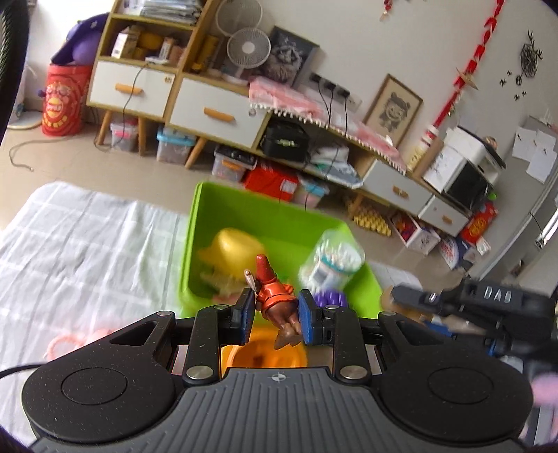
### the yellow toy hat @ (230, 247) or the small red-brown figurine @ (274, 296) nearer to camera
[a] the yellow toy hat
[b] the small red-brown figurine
[b] the small red-brown figurine

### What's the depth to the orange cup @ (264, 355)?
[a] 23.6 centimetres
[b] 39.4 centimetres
[a] 23.6 centimetres

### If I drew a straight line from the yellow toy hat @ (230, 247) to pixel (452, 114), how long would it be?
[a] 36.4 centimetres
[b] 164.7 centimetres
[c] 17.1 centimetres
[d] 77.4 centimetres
[b] 164.7 centimetres

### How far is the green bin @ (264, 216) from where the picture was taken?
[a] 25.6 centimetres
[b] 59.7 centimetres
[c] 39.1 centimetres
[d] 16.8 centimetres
[c] 39.1 centimetres

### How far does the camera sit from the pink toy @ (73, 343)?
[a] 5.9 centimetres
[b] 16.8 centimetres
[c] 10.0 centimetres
[b] 16.8 centimetres

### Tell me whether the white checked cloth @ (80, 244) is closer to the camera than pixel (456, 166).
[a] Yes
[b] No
[a] Yes

